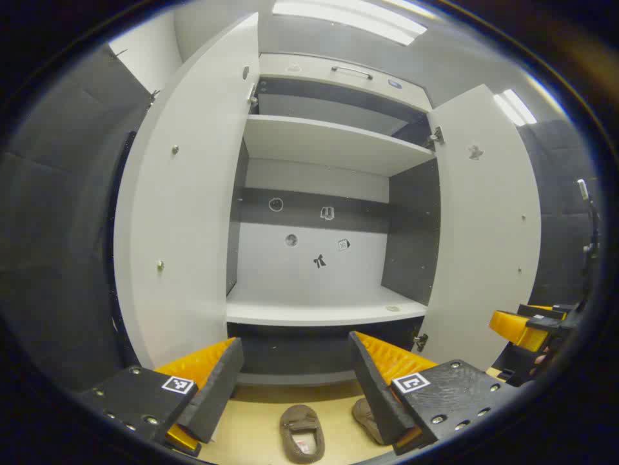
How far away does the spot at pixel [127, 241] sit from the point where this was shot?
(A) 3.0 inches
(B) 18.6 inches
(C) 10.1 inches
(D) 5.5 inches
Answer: A
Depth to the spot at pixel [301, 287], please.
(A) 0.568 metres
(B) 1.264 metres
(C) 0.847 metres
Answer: A
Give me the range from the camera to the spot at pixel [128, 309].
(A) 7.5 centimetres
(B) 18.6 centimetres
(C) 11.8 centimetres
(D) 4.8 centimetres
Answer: A
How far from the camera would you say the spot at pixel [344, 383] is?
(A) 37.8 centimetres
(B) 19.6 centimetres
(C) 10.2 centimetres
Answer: A
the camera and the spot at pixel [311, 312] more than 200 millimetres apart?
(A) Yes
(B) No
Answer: A
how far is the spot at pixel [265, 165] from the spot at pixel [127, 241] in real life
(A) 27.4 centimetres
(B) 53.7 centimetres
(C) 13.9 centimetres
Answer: B
